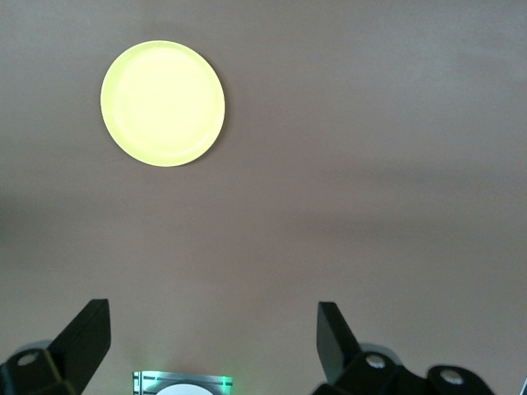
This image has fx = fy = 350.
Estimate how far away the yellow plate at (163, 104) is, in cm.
52.1
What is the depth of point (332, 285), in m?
0.632
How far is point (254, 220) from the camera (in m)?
0.598
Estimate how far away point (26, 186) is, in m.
0.583
